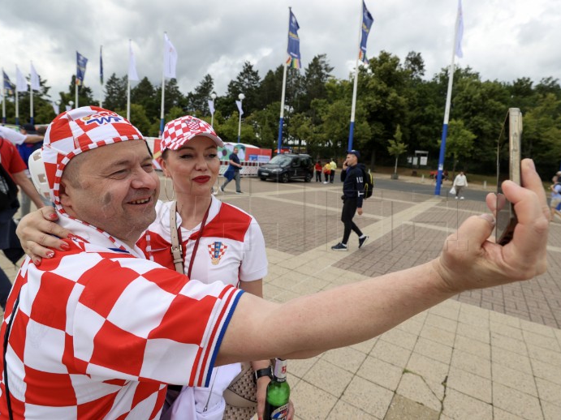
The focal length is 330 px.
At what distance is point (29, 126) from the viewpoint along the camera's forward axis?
259 inches

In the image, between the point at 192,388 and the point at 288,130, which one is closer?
the point at 192,388

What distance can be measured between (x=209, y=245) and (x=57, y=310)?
3.11 feet

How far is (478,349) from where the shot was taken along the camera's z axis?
3.54 m

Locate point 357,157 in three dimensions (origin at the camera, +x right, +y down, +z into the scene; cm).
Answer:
(165, -113, 708)

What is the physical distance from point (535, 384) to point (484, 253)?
329cm

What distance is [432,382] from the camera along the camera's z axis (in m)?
2.96

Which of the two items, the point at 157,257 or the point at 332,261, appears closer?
the point at 157,257

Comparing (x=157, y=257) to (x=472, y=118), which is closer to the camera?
(x=157, y=257)

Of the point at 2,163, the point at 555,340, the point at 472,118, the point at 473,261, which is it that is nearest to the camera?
the point at 473,261

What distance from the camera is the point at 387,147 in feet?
126

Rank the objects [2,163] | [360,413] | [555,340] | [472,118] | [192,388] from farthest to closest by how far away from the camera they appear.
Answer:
[472,118] > [555,340] > [2,163] > [360,413] > [192,388]

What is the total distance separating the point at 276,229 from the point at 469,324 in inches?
195

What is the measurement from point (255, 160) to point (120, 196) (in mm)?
21520

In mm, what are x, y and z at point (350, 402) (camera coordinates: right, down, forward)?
(561, 1555, 2654)

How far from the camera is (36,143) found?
5634 mm

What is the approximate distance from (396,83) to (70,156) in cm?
4304

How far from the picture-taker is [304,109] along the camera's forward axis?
180ft

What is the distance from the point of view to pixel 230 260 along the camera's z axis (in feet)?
5.81

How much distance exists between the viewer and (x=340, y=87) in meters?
39.9

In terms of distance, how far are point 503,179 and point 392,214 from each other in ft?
37.0

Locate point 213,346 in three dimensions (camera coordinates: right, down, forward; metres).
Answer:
(-0.17, 0.34, 0.80)

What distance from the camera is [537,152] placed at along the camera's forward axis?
3062 cm
